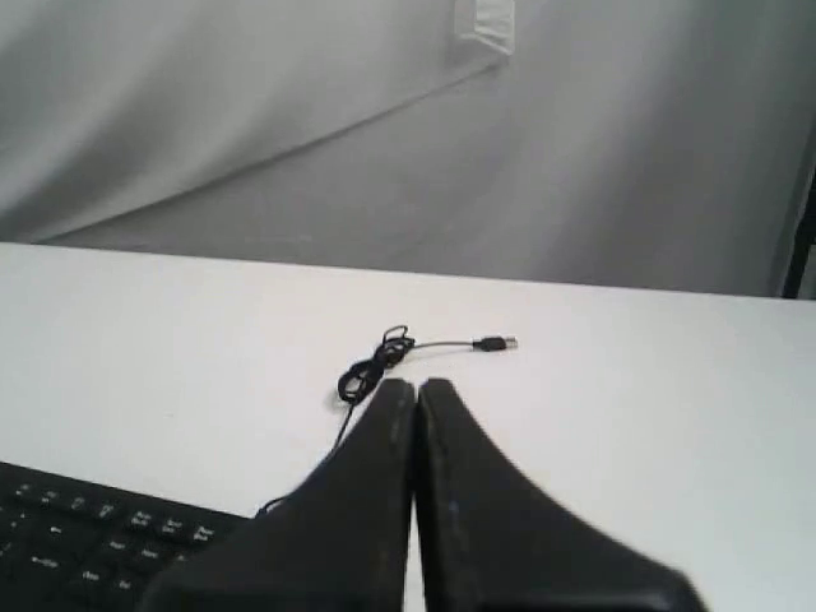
* **forward gap from the fingertips along the gripper's pointing direction to the keyboard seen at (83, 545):** 6 inches
* **the keyboard offset above or below gripper aim (wrist camera):** Down by 7 inches
* **the keyboard horizontal side vs hand:** Left
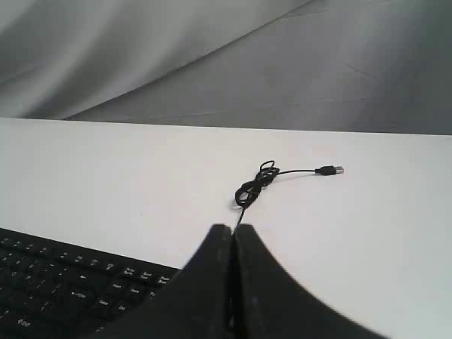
* **forward gap from the fingertips along the gripper's pointing direction to the keyboard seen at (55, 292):** 7 inches
* **the keyboard offset above or below gripper aim (wrist camera):** Down by 6 inches
* **the keyboard horizontal side vs hand:** Left
